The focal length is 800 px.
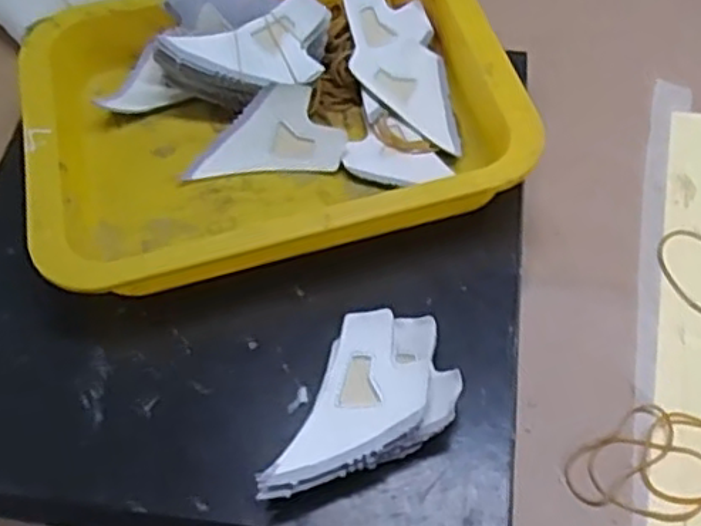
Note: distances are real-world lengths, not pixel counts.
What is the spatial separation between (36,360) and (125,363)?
1.73 inches

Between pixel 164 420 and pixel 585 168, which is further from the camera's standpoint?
pixel 585 168

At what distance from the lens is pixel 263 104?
0.439m

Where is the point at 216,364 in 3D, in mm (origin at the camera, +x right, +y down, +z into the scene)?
(-64, 49, 384)

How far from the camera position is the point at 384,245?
410mm

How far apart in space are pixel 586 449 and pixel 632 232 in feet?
0.427

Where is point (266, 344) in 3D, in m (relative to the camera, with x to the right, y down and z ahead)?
(-0.041, 0.040, 0.389)

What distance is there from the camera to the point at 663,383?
0.384 meters

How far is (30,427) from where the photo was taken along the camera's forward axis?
14.73 inches

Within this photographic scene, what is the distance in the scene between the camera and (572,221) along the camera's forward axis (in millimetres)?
438

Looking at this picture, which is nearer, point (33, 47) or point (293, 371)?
point (293, 371)

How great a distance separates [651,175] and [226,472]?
0.287 metres

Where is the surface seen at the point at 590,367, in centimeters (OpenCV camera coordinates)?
(12.0, 5.2, 39.0)

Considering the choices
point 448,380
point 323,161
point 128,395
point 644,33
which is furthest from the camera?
point 644,33

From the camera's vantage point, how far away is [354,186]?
0.433 m

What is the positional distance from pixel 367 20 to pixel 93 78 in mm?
163

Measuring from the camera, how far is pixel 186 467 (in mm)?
359

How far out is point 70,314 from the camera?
0.404 meters

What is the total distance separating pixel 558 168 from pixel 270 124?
166 mm

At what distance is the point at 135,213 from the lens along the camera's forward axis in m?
0.434

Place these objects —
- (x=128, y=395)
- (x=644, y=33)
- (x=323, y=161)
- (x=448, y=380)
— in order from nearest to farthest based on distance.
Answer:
1. (x=448, y=380)
2. (x=128, y=395)
3. (x=323, y=161)
4. (x=644, y=33)

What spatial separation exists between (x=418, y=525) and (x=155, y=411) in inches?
5.22
